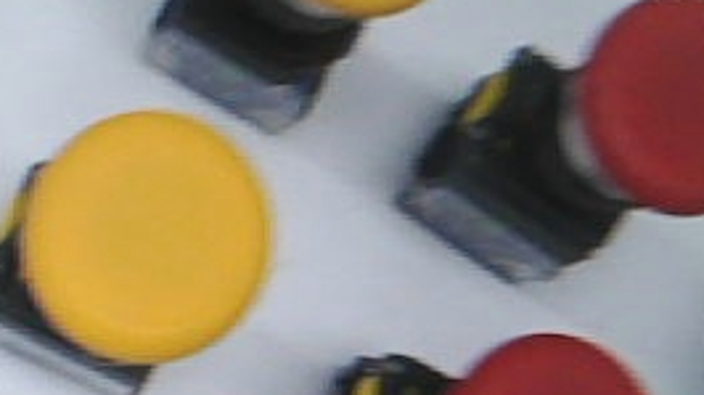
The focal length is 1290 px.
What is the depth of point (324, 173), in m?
0.28
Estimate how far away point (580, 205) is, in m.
0.24
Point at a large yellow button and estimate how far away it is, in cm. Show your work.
Location: (149, 213)
Edges: (145, 112), (145, 361)
Apparent size = 361 - 112 = 249 px
Actual size ≈ 3.7 cm
Distance from the camera = focal length · actual size / apparent size = 1290 · 3.7 / 249 = 19.2 cm
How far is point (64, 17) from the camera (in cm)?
27.0
